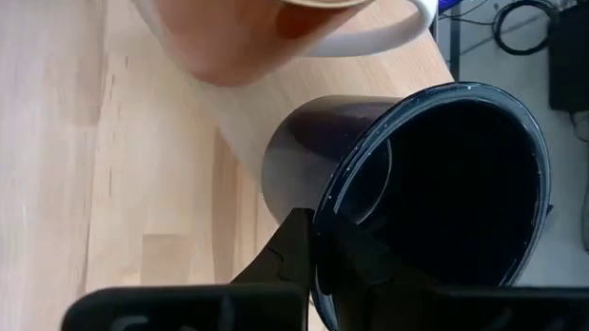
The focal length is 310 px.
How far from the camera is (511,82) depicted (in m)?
1.789

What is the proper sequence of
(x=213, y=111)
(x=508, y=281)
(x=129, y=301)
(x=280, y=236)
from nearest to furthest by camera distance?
(x=129, y=301), (x=280, y=236), (x=508, y=281), (x=213, y=111)

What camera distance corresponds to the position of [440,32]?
1.586 metres

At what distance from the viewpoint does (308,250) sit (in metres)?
0.075

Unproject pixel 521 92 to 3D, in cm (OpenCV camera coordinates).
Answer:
(135.3, -43.3, 182.5)

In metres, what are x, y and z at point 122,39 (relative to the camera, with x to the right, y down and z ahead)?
(-0.172, -0.125, 0.307)

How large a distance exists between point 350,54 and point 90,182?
266 millimetres

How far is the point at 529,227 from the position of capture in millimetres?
125

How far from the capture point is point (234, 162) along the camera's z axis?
34.4cm

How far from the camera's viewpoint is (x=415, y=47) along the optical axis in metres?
0.266

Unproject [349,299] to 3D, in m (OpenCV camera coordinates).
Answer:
(0.014, 0.033, 0.077)

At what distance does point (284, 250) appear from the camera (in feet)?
0.241

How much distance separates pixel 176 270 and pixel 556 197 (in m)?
2.418

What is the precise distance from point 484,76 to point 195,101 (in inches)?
72.87

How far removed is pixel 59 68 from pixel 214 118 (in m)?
0.200

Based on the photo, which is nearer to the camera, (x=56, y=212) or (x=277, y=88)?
(x=277, y=88)

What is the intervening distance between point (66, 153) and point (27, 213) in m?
0.061

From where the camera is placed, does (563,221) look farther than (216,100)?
Yes

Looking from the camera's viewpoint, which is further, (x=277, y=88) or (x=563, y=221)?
(x=563, y=221)

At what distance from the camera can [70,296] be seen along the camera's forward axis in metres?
0.282

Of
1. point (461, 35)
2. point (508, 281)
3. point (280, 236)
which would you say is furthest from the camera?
point (461, 35)

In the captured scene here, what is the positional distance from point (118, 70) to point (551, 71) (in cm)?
245.4

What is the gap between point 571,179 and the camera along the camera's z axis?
6.566 ft
